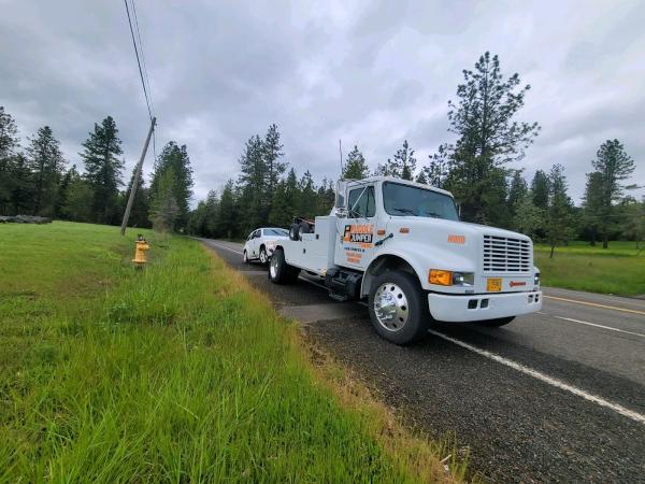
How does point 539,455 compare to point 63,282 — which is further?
point 63,282

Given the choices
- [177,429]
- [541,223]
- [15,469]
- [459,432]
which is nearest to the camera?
[15,469]

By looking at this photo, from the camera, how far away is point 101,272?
659 centimetres

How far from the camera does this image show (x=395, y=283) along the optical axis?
4.25 metres

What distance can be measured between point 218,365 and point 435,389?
2.01 meters

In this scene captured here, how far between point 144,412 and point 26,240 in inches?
468

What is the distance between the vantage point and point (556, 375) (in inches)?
133

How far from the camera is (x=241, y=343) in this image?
325 cm

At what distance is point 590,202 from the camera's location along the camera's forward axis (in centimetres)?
5656

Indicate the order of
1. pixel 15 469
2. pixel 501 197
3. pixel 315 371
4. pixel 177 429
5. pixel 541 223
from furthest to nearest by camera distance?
1. pixel 541 223
2. pixel 501 197
3. pixel 315 371
4. pixel 177 429
5. pixel 15 469

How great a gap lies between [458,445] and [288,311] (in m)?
3.90

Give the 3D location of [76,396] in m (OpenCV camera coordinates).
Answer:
(-1.61, 1.01, 2.03)

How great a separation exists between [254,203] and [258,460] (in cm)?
5674

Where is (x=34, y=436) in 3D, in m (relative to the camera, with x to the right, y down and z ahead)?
(-1.57, 1.06, 1.69)

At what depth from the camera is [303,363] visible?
2.94 metres

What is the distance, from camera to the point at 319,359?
341cm

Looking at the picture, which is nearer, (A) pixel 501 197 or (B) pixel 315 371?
(B) pixel 315 371

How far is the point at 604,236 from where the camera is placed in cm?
5547

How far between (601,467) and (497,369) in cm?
144

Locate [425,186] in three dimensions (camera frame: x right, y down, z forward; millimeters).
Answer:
(1937, -1044, 5832)

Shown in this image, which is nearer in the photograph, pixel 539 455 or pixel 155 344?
pixel 539 455

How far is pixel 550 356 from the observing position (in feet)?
13.0

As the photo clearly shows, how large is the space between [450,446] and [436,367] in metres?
1.35
